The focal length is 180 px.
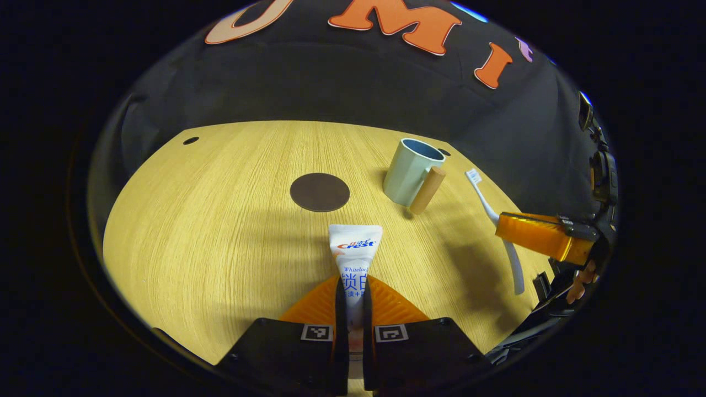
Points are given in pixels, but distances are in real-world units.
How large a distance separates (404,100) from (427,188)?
0.539m

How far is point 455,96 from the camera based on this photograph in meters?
0.514

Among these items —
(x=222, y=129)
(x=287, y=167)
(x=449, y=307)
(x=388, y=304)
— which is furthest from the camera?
(x=222, y=129)

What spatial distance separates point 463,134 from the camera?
0.712 meters

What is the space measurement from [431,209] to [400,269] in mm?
160

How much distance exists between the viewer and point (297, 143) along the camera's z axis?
1.335 ft

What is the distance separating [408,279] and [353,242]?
0.112 meters

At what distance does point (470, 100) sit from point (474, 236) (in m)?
0.697

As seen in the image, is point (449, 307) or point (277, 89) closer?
point (449, 307)

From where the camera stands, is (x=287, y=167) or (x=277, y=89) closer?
(x=287, y=167)

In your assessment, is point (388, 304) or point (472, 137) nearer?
point (388, 304)

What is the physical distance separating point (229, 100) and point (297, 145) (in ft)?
1.320

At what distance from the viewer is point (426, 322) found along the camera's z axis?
0.209 feet

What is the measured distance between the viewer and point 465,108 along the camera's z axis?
0.568 metres

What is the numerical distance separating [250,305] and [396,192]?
0.284 meters

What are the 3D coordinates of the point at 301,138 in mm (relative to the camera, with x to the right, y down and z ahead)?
(-142, -195, 440)

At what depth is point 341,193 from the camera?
0.289m

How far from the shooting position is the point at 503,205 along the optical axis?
425 mm

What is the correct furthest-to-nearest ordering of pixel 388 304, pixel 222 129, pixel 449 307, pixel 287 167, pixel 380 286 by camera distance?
pixel 222 129
pixel 287 167
pixel 449 307
pixel 380 286
pixel 388 304

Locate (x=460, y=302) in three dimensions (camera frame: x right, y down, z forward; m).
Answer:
(0.151, 0.163, 0.170)

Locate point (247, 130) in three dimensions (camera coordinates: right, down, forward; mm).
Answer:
(-331, -250, 435)

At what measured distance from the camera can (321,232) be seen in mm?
223

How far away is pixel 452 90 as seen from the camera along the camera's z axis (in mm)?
491
